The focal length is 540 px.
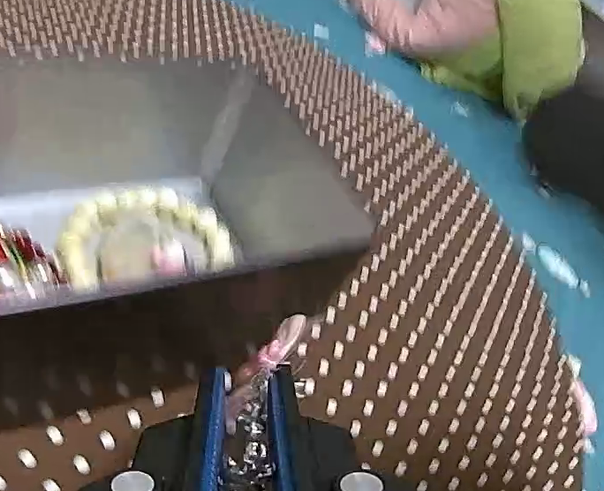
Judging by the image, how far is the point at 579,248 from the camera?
3.411 feet

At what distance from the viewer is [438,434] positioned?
0.686 feet

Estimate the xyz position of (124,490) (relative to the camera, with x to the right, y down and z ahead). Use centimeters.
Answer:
(-2.6, 3.7, 7.3)

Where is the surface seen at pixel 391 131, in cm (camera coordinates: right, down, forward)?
(6.3, -7.9, 36.7)

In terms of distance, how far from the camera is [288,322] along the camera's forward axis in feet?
0.58

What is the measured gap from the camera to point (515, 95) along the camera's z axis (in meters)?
1.29

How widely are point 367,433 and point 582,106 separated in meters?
0.16

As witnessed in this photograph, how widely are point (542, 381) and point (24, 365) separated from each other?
0.25 metres

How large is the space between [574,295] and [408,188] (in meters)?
0.74

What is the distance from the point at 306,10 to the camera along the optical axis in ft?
4.18

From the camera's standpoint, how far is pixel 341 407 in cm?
19.8

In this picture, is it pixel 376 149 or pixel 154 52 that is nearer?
pixel 154 52

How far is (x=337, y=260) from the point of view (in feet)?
0.52

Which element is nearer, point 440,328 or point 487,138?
point 440,328

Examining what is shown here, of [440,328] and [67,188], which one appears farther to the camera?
[440,328]

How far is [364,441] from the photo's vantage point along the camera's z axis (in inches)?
7.57

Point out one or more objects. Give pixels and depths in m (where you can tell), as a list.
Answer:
- grey metal tin (104, 313): 0.116 m
- pale bead bracelet (148, 234)
- pink charm (276, 353)
